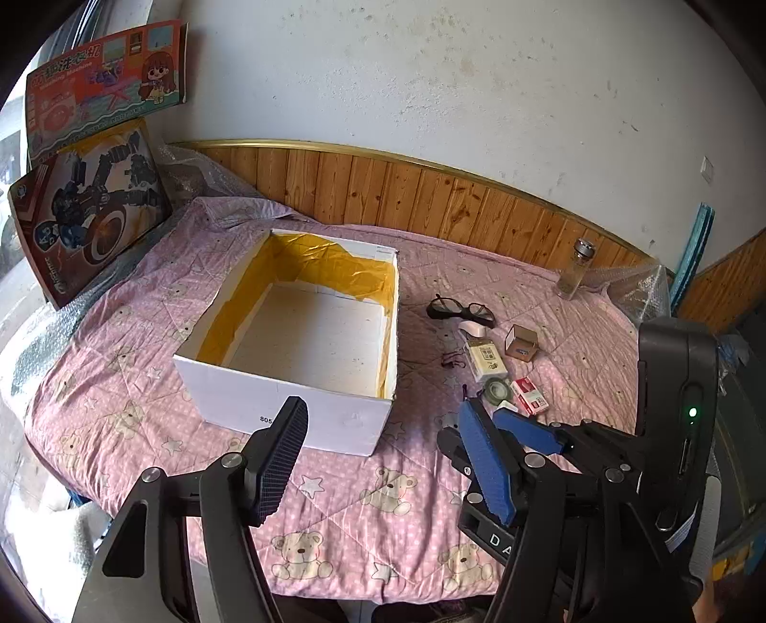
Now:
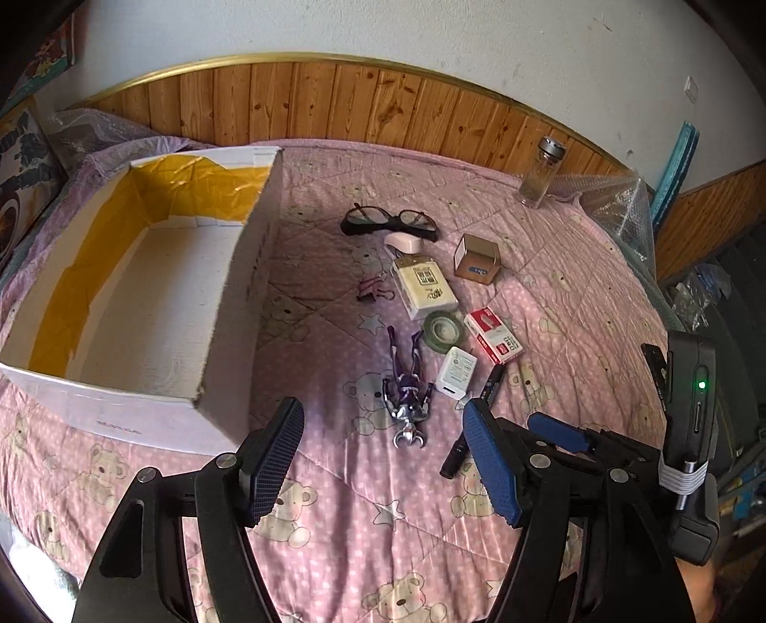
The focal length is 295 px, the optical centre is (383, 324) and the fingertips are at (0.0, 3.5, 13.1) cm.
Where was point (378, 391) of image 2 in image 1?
[456, 424]
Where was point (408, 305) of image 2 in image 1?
[474, 372]
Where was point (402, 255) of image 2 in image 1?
[471, 337]
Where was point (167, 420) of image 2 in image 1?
[349, 416]
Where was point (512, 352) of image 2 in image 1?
[542, 407]
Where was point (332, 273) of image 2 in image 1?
[424, 346]
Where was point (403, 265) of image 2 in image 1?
[473, 345]
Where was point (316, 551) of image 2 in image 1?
[413, 518]
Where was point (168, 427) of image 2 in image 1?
[340, 423]
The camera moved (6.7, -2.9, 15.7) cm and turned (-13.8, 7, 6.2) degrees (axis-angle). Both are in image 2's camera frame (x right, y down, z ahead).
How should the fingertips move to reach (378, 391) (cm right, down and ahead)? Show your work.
Match in image 1: (456, 424)
Lens distortion: too large to triangulate
Depth by eye: about 27.1 cm
Right of the camera = (x - centre x) * depth / focal length = (378 - 383) * 27.1 / 295 = -0.5 cm
Down from the camera = (y - centre y) * depth / focal length = (391 - 324) * 27.1 / 295 = 6.2 cm
Offset = (right, down, depth) - fingertips = (-0.5, 6.2, 27.1) - (0.0, 3.5, 13.1) = (-0.5, 2.7, 14.0) cm
Between the fingers? no
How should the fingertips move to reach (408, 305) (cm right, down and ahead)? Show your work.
Match in image 1: (474, 372)
Lens distortion: too large to triangulate
Depth by eye: about 32.8 cm
Right of the camera = (x - centre x) * depth / focal length = (408 - 383) * 32.8 / 295 = 2.8 cm
Down from the camera = (y - centre y) * depth / focal length = (305 - 324) * 32.8 / 295 = -2.1 cm
Offset = (right, down, depth) - fingertips = (2.8, -2.1, 32.8) - (0.0, 3.5, 13.1) = (2.8, -5.6, 19.7) cm
Between the fingers? no
